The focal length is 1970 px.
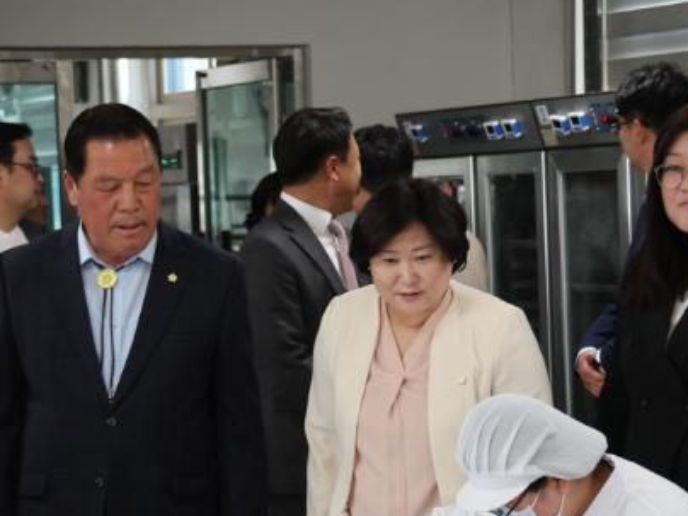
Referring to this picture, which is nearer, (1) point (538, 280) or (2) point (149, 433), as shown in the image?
(2) point (149, 433)

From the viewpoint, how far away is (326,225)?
15.4 ft

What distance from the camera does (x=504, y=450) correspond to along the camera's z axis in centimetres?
309

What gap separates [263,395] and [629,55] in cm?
393

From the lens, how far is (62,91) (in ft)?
26.3

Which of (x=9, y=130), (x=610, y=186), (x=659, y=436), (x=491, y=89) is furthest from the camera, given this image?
(x=491, y=89)

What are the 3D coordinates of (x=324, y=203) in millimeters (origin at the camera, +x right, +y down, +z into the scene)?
(-46, -128, 4701)

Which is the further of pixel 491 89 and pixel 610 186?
pixel 491 89

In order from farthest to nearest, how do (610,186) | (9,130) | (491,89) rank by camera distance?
(491,89) > (610,186) > (9,130)

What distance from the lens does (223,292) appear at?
389cm

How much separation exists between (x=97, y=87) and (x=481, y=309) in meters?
4.68

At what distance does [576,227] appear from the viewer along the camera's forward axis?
677 centimetres

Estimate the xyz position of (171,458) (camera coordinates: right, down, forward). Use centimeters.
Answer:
(-33, 39, 380)

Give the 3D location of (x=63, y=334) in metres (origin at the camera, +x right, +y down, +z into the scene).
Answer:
(-0.54, 0.15, 3.82)

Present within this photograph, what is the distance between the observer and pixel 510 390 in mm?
3821

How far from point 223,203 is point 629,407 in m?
4.67

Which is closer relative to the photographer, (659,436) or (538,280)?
(659,436)

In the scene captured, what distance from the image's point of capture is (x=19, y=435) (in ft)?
12.7

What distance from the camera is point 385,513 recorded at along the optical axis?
3.85 m

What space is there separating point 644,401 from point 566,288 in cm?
299

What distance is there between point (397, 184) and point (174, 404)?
2.00 ft

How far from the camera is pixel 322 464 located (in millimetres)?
3944

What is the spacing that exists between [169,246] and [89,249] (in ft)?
0.52
